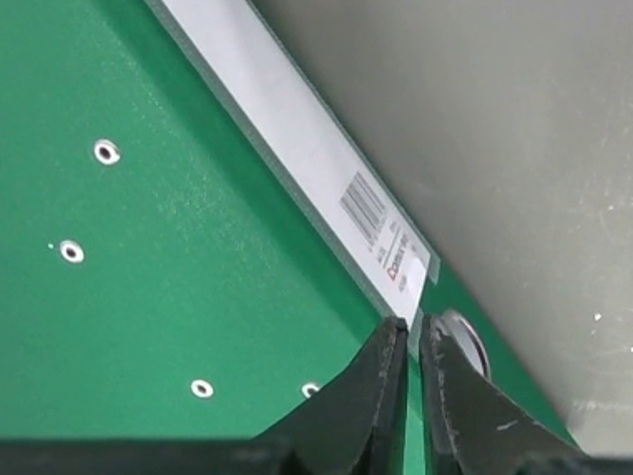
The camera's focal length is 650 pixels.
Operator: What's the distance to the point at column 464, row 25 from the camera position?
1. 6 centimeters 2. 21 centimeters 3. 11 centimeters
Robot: 2. 21 centimeters
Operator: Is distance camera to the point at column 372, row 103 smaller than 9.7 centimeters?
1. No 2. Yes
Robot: 1. No
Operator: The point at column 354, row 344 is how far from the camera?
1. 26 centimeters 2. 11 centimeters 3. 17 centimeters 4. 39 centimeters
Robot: 3. 17 centimeters
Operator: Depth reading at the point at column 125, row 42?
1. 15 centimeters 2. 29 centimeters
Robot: 1. 15 centimeters
